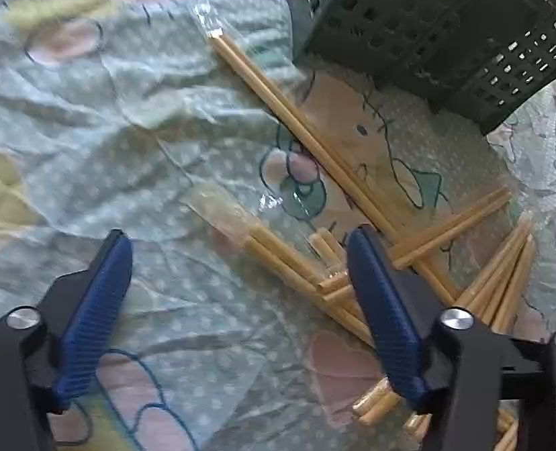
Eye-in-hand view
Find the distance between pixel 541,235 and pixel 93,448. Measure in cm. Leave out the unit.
30.3
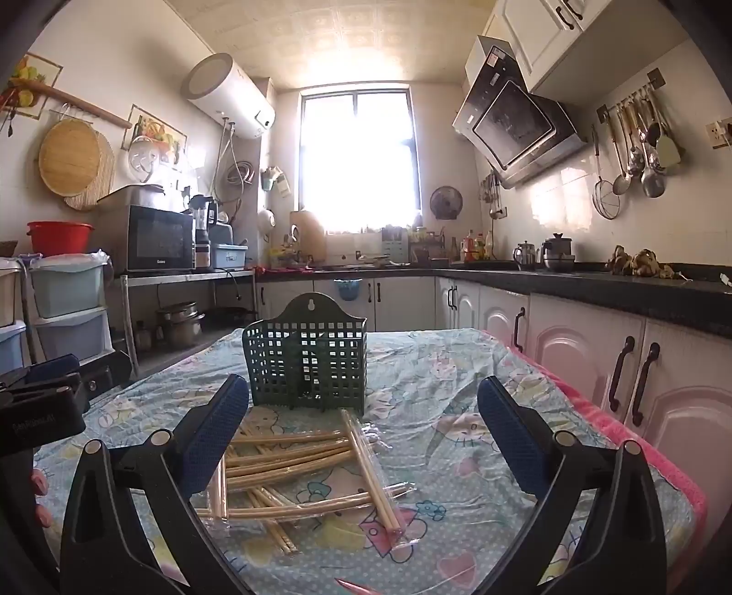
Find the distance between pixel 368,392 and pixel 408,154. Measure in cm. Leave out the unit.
248.5
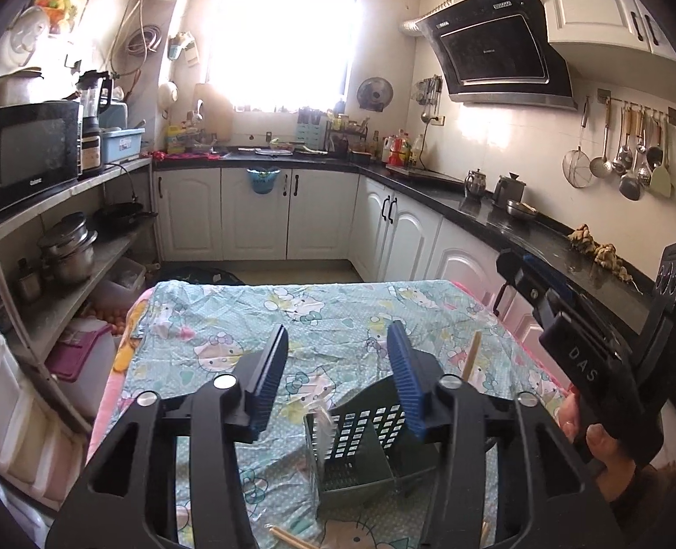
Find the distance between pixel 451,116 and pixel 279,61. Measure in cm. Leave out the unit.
133.5
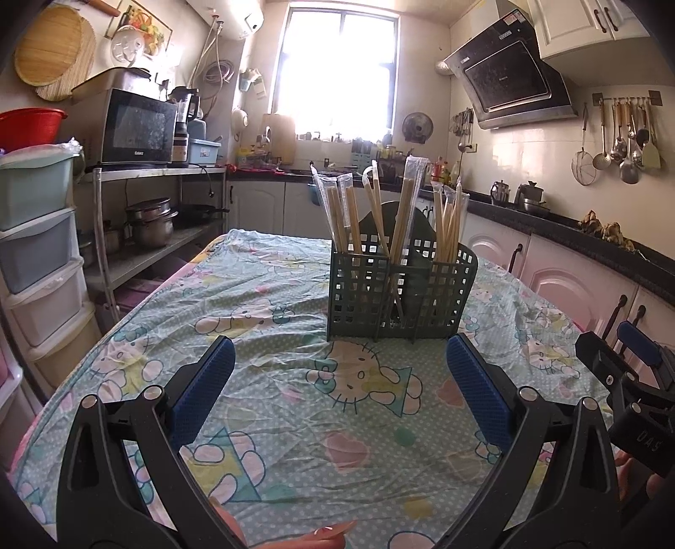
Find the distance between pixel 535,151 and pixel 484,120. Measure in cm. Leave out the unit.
50.5
